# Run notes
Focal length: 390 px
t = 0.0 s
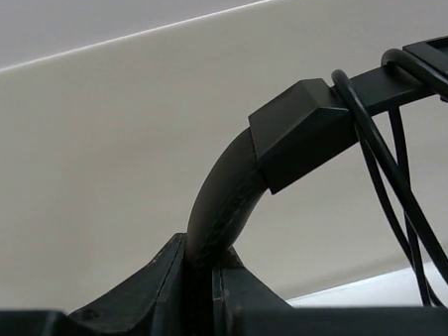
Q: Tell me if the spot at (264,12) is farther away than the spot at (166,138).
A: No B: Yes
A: A
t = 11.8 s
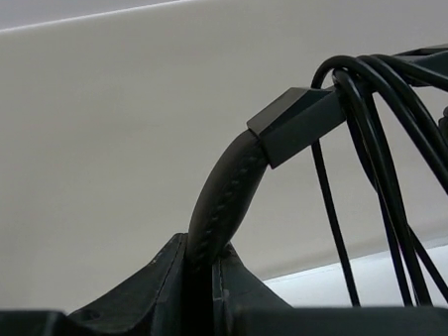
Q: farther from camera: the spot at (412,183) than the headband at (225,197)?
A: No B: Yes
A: B
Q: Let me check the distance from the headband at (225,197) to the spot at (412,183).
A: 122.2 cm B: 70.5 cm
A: B
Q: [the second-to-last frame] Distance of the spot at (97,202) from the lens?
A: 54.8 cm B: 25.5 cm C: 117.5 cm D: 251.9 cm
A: A
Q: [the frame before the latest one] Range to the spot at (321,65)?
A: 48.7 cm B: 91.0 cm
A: A
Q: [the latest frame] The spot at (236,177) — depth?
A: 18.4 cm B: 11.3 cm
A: B
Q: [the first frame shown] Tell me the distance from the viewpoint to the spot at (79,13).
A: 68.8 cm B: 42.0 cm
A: B
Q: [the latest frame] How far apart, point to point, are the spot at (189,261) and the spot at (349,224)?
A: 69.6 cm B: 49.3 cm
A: A
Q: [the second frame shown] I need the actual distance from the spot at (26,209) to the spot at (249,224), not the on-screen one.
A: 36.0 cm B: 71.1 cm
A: A
